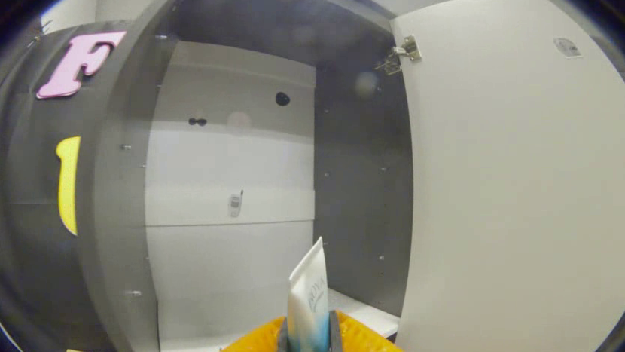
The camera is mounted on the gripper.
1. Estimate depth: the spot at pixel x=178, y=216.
The spot at pixel x=178, y=216 sits about 401 mm away.
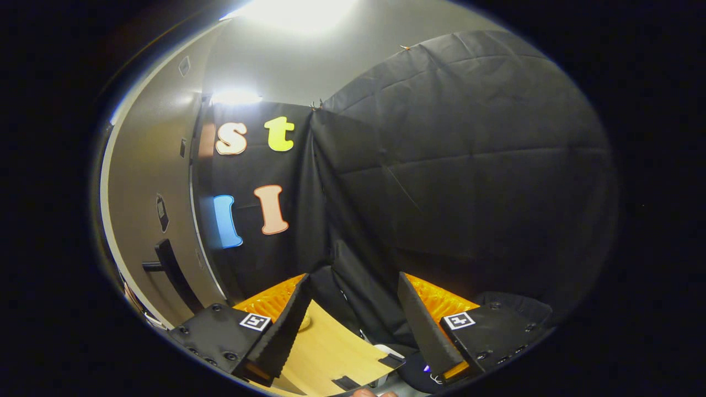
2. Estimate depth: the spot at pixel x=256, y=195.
The spot at pixel x=256, y=195 sits about 733 mm away.
